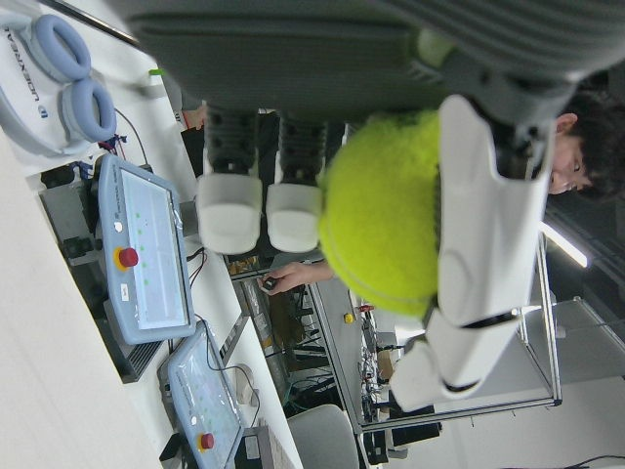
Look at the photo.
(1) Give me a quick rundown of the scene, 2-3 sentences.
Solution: A robot hand with white fingertips is up close to the camera, with a yellow-green tennis ball at its fingers. Behind it is a white table with blue-framed panels that have red buttons, plus cables and other gear. The view is turned sideways, and part of someone's face shows at the right edge of what looks like a lab or workshop.
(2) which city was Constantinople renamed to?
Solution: Istanbul
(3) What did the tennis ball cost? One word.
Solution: Unknown
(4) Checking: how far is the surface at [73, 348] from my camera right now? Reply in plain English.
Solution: The surface at [73, 348] lies at roughly 56.8 cm from the camera.
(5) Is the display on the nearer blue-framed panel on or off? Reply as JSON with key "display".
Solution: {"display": "on"}
